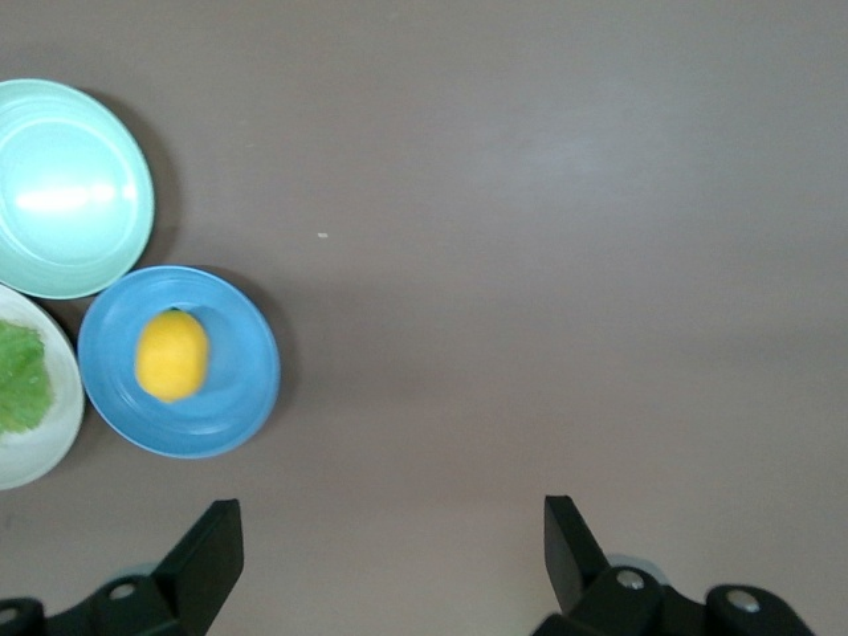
Teleop check — nudging the hand 60 centimeters forward, would it still be short of the lemon? (yes/no) Answer: no
In this wrist-cam shot, is the lemon right of the fingers? (yes/no) Answer: no
Does the end effector need a leftward or rightward shift to align with the blue plate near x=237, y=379? Answer: left
Camera distance of the blue plate? Answer: 52.1 centimeters
